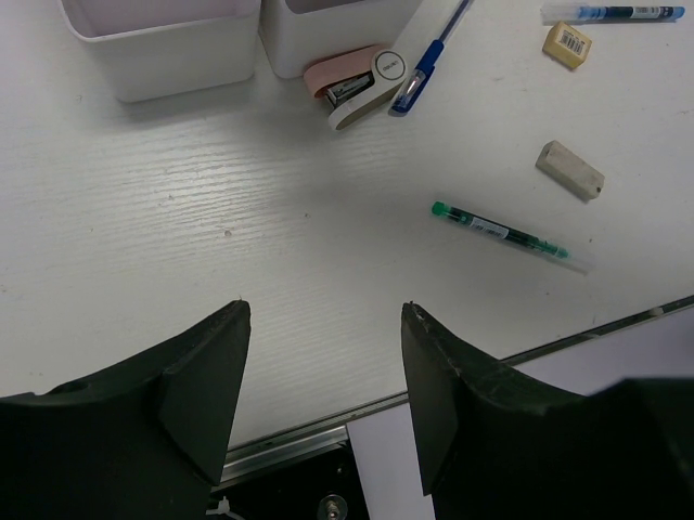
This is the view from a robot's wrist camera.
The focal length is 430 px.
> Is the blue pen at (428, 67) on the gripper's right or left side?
right
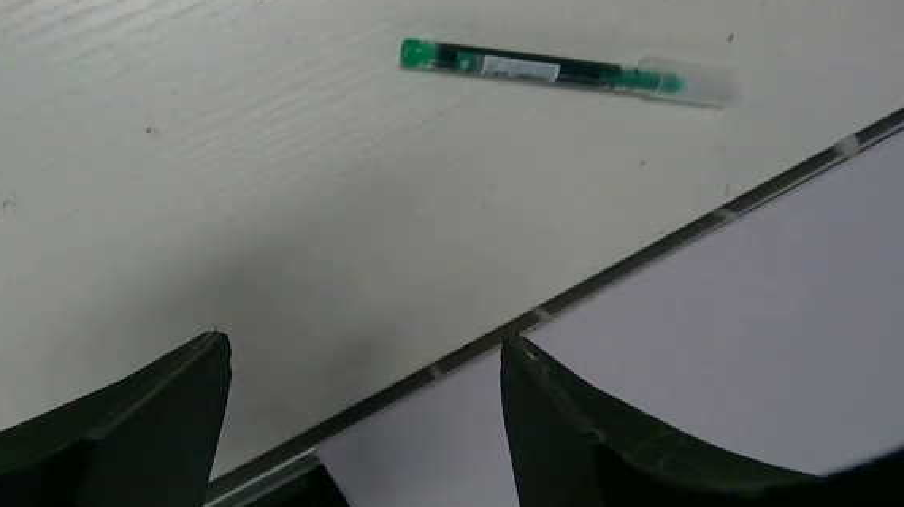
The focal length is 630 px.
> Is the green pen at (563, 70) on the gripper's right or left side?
right
